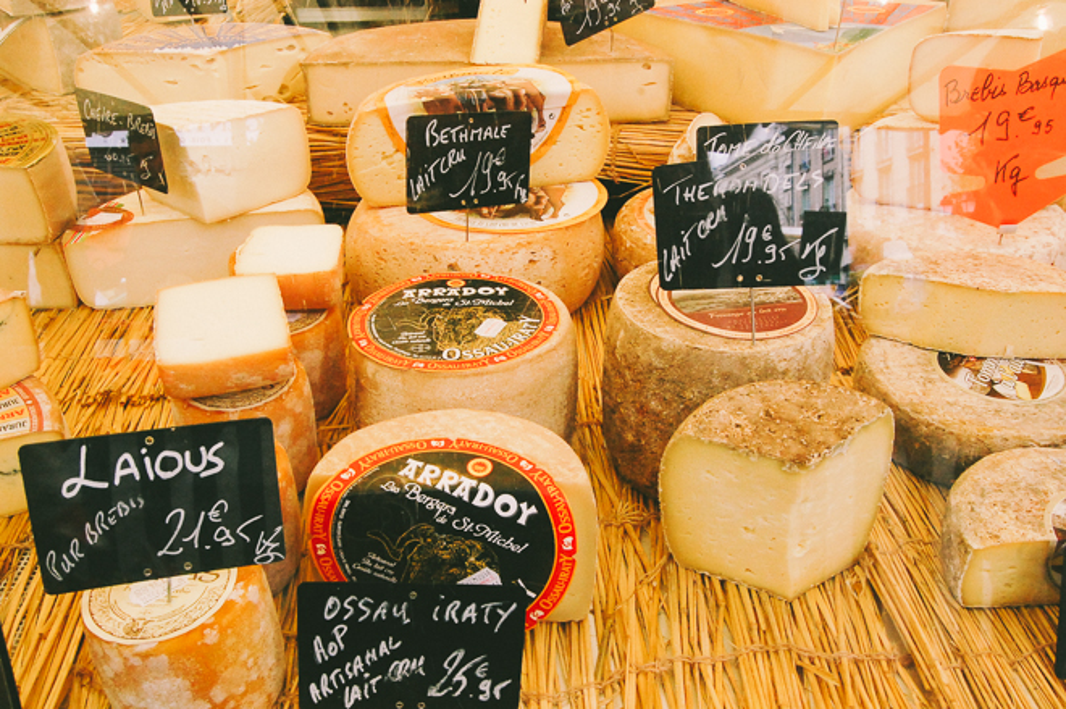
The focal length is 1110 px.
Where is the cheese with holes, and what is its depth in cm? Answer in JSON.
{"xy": [449, 49], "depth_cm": 116.0}
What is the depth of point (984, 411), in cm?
82.9
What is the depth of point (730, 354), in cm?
77.6
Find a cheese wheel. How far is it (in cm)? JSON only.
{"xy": [459, 509], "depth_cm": 70.2}
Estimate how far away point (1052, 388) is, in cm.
84.7
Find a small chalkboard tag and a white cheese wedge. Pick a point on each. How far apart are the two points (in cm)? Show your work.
Small chalkboard tag: pixel (152, 503), depth ≈ 62.0 cm
White cheese wedge: pixel (160, 246), depth ≈ 104.0 cm
Difference in the image plane ≈ 23.0 cm
Depth difference = 104.0 - 62.0 = 42.0 cm
Distance = √(difference in the image plane² + depth difference²) = √(23.0² + 42.0²) = 47.9 cm
